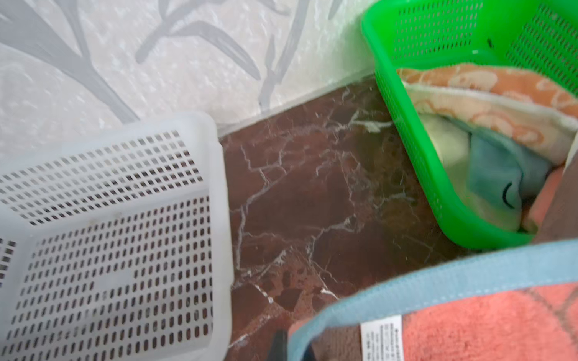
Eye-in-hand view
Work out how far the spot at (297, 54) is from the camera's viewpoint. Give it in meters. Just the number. 0.431
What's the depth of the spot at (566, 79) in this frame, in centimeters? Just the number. 34.1
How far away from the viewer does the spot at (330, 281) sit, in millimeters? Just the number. 290
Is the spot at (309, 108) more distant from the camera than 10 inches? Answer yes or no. Yes
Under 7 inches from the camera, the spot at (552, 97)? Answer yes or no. No
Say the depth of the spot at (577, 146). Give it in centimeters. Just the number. 20.9
